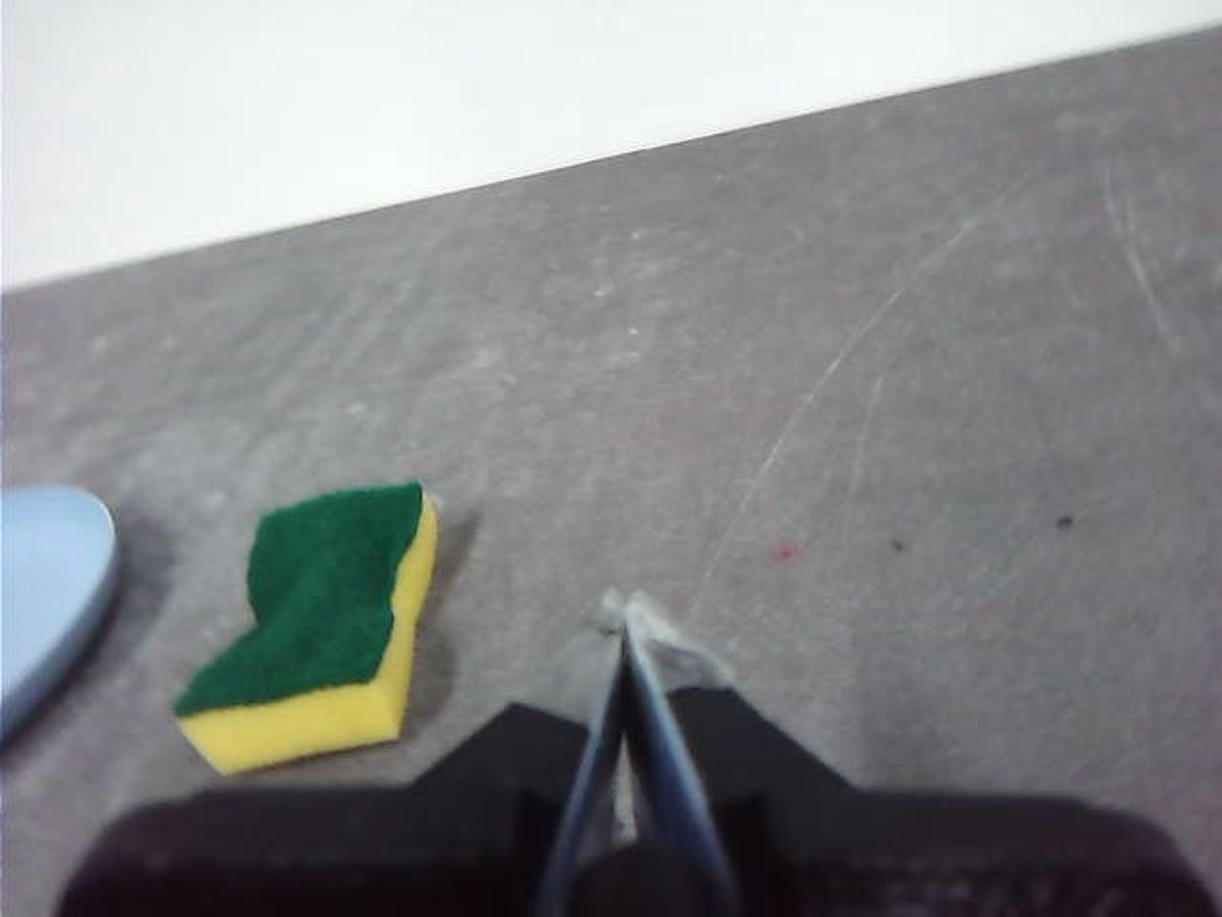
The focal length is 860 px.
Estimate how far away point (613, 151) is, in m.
0.750
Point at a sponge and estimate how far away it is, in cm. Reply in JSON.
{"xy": [329, 621], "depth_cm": 28.2}
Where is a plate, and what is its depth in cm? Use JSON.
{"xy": [42, 593], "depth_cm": 38.1}
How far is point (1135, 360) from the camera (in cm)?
34.1
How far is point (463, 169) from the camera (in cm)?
76.8
